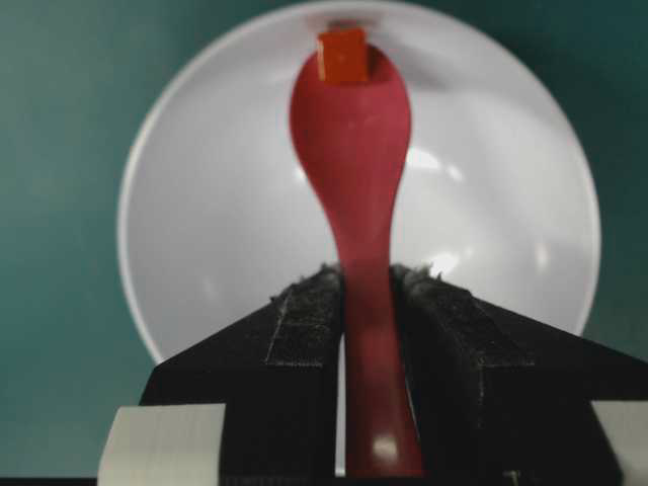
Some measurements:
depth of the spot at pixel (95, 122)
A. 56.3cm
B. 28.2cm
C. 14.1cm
B.
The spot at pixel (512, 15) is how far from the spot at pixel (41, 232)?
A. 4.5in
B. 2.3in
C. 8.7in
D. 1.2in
C.
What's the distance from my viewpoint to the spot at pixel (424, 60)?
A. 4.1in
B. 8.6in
B.
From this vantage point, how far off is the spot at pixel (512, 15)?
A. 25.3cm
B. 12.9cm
A.
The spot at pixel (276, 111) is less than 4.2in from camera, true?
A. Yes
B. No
B.
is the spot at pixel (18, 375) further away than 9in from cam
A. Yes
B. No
A.
